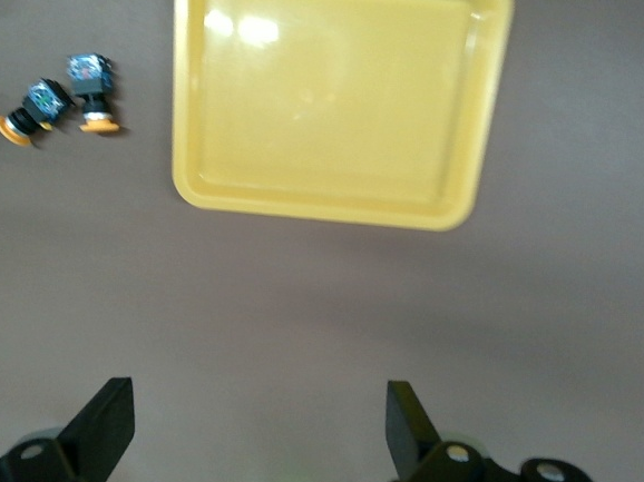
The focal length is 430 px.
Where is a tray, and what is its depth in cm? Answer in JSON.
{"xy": [340, 210], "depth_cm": 48.9}
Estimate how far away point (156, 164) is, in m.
0.507
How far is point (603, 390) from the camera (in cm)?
56.0
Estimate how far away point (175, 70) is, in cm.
44.9
